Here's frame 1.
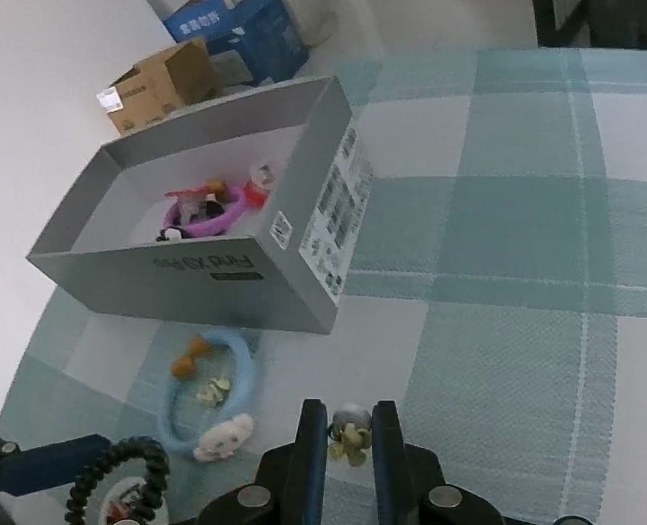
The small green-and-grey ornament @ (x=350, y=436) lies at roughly 11.9 cm from the camera.
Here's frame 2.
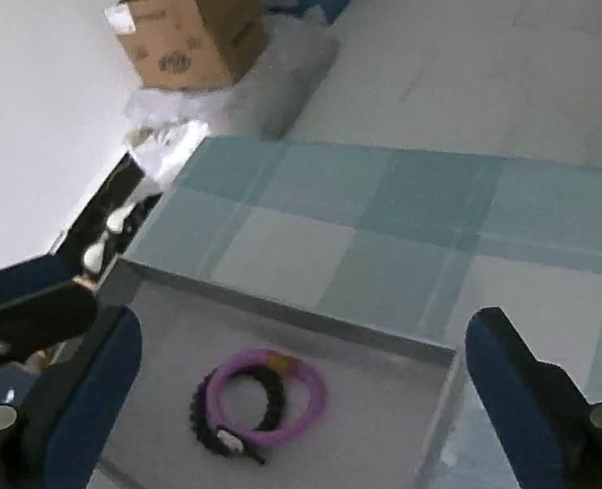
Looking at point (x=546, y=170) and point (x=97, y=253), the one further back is point (x=97, y=253).
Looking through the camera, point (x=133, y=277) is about 26.2 cm away.
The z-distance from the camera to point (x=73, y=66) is 95.0 cm.
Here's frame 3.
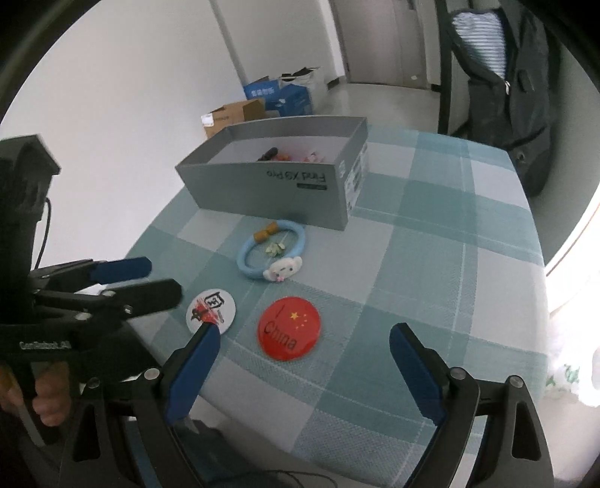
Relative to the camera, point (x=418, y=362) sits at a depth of 7.5 cm.
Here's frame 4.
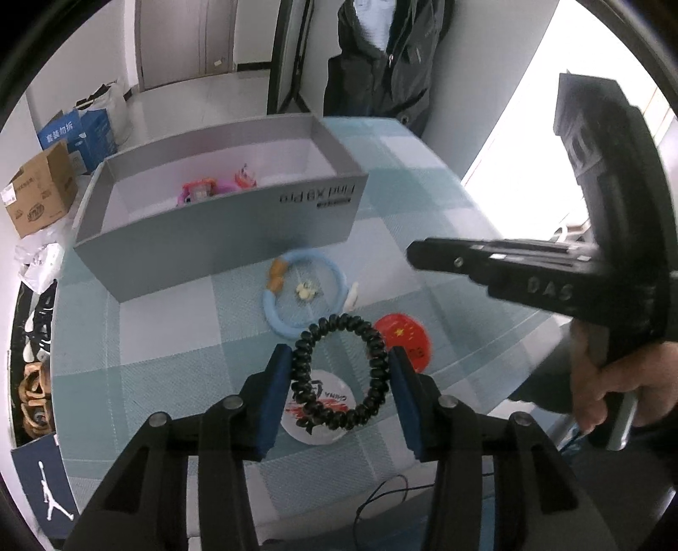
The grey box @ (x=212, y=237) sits 13.5 cm from the camera.
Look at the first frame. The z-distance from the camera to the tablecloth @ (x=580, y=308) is 13.3 cm.
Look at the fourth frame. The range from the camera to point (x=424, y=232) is 22.0 cm.
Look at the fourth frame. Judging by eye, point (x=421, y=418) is 7.1 cm from the camera.
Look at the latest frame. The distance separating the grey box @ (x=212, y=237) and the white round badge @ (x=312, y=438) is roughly 12.3 cm.
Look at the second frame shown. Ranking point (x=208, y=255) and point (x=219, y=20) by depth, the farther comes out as point (x=219, y=20).
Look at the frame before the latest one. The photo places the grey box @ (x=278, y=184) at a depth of 17.2 cm.
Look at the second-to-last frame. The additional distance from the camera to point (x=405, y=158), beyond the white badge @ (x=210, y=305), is 7.1 cm.
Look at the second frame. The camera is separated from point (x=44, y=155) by 95.9 cm.
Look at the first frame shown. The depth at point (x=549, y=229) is 15.9 cm.
